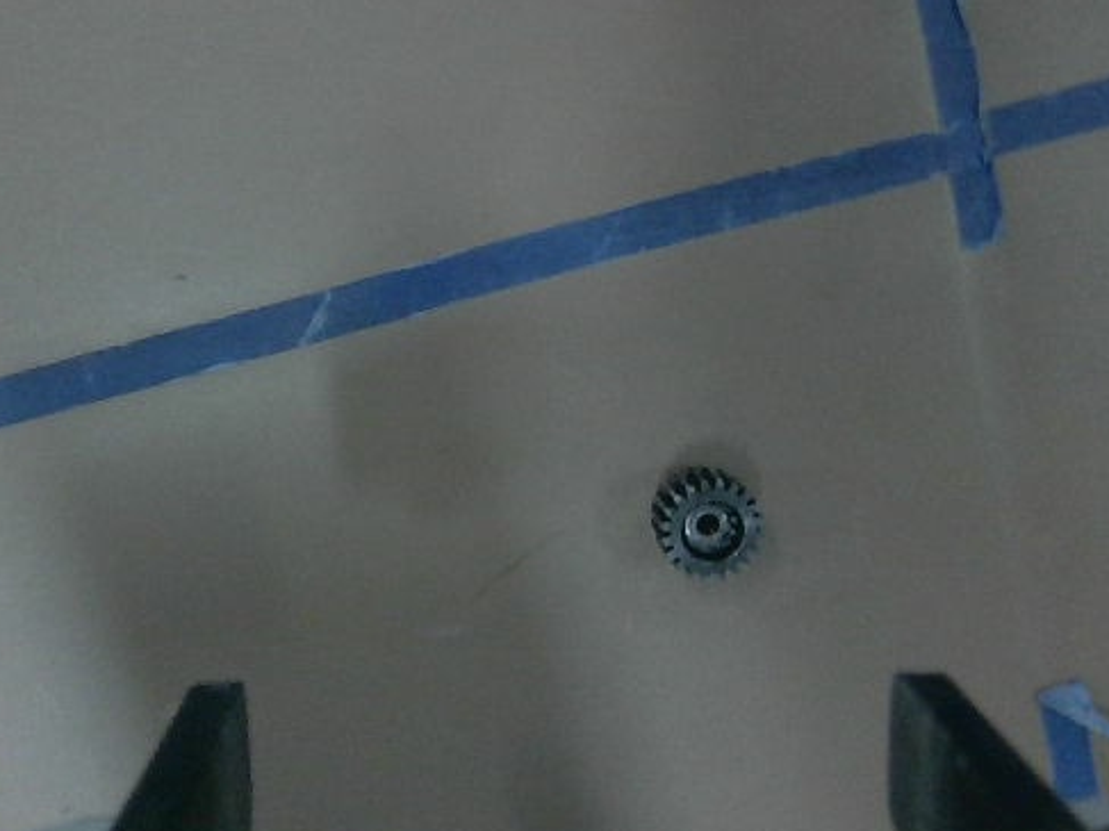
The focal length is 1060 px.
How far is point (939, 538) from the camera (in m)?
0.23
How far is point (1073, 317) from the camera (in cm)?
22.7
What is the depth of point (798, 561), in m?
0.23
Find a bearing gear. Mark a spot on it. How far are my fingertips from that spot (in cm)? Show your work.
Where the fingertips would meet: pixel (561, 701), depth ≈ 16.0 cm
Bearing gear: pixel (704, 511), depth ≈ 22.4 cm
Forward = object depth - fingertip depth = 22.4 - 16.0 = 6.4 cm
Right of the fingertips ≈ 3.5 cm
Down from the fingertips ≈ -1.8 cm
Straight-line distance = sqrt(forward^2 + right^2 + down^2) = sqrt(6.4^2 + 3.5^2 + (-1.8)^2) = 7.5 cm
